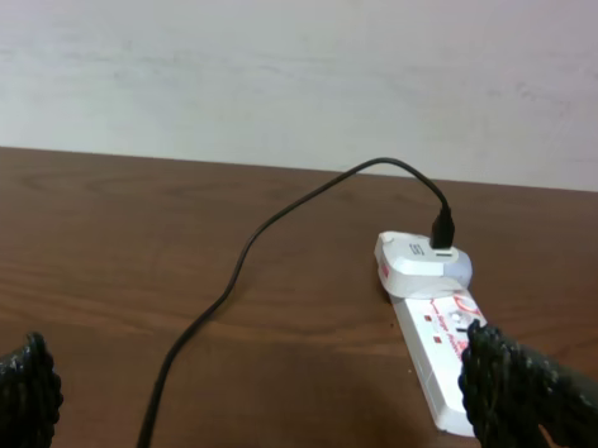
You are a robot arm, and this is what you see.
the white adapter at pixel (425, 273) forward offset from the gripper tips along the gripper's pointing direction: 20 cm.
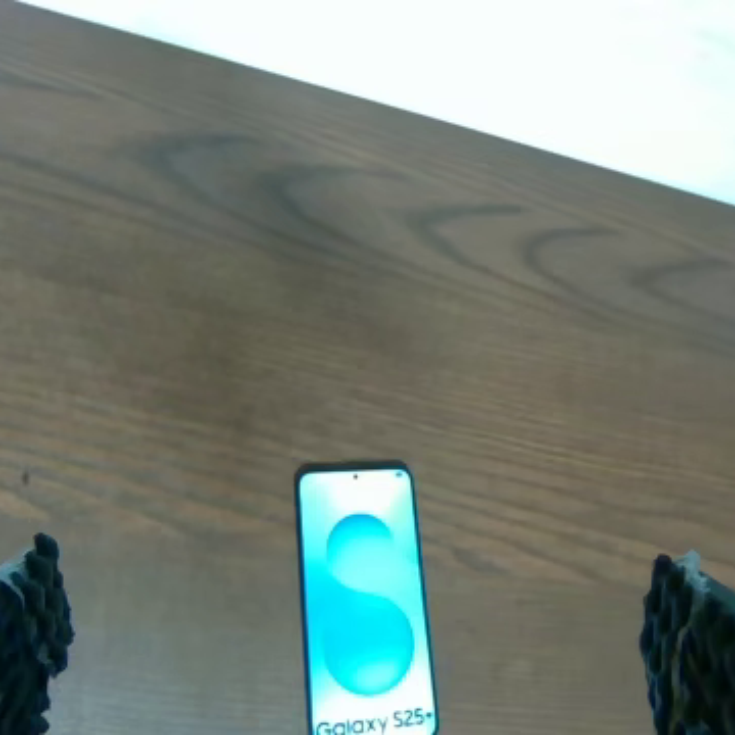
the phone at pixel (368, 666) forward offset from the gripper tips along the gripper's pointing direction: 19 cm.
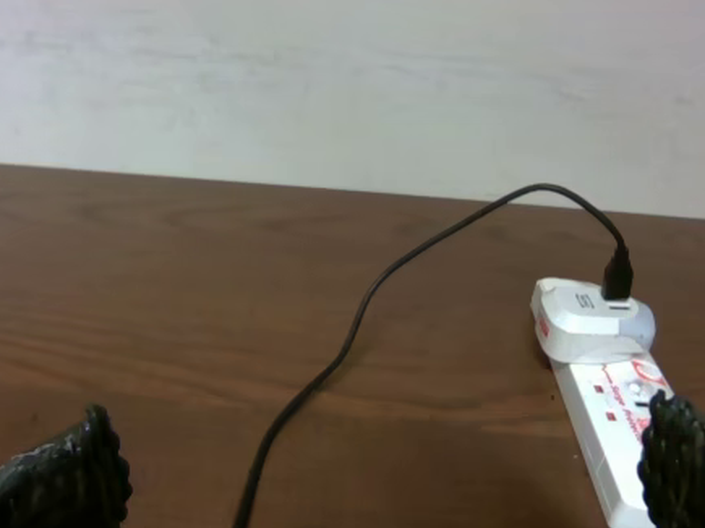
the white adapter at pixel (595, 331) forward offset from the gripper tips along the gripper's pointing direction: 21 cm.
